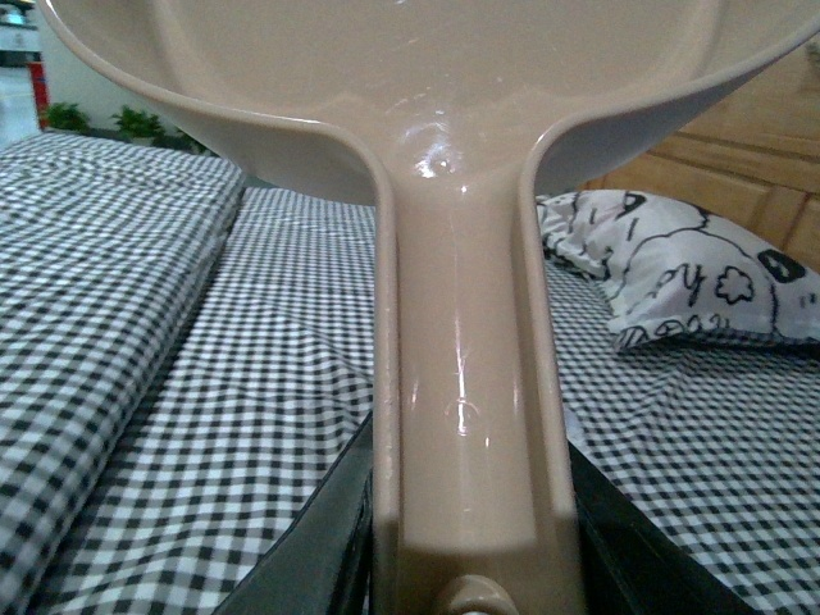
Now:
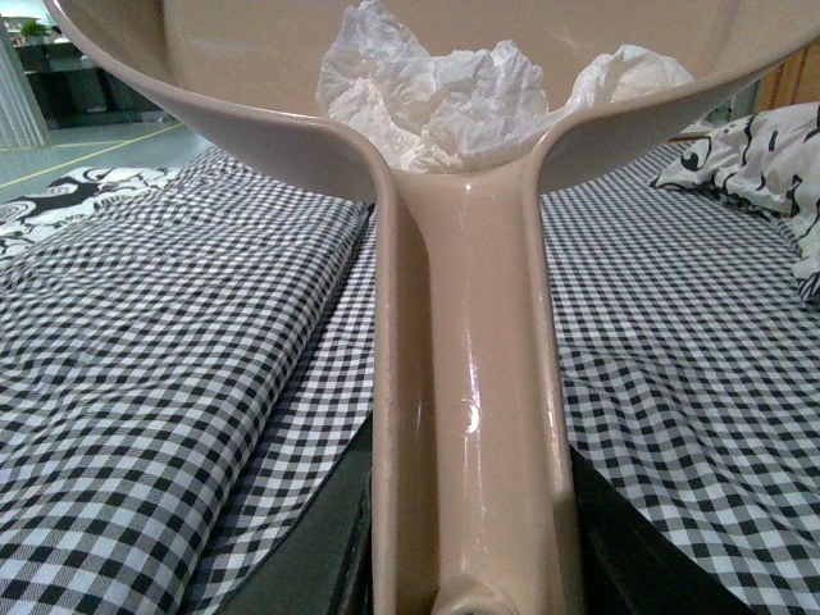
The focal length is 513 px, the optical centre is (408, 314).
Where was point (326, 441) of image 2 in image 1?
[179, 481]
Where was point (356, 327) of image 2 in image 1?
[214, 355]
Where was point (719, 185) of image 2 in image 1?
[550, 246]
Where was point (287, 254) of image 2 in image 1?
[138, 270]
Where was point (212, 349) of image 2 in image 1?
[42, 373]
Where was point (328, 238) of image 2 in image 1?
[185, 257]
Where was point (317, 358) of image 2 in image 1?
[168, 387]
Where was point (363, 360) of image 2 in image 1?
[222, 392]
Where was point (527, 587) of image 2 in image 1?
moved
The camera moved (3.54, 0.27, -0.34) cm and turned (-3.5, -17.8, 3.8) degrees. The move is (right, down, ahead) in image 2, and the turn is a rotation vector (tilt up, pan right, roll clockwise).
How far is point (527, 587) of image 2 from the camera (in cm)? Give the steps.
Match in image 1: it moved, so can't triangulate
Estimated depth ≈ 7.2 cm
